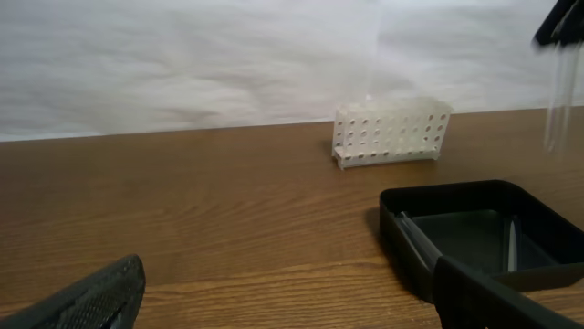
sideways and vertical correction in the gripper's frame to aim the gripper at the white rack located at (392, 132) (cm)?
Right: 14.5 cm, down: 8.7 cm
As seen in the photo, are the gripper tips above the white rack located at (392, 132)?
No
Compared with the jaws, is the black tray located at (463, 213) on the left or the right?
Right
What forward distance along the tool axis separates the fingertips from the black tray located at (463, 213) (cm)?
25.6 cm
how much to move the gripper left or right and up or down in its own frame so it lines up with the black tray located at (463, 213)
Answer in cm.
Right: 21.3 cm, down: 15.1 cm
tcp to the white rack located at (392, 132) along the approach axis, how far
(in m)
0.380 m
